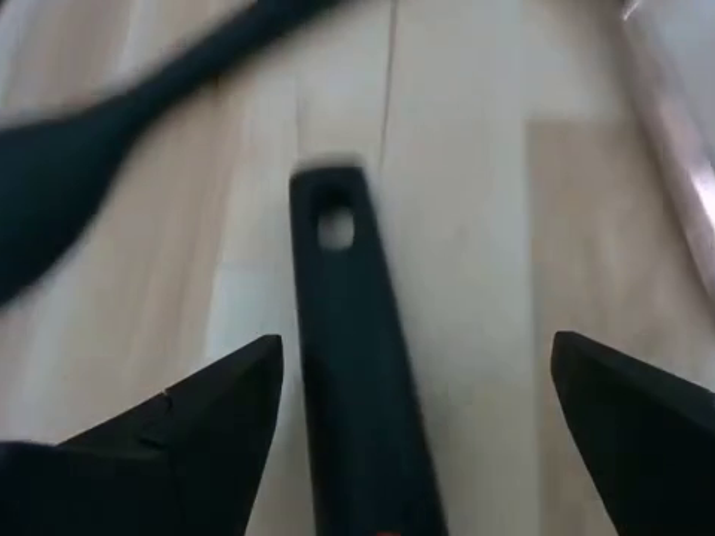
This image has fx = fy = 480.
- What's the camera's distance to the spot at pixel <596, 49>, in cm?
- about 15.8 cm
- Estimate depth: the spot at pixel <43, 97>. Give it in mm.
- about 162 mm
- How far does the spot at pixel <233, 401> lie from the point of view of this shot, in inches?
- about 3.0 in
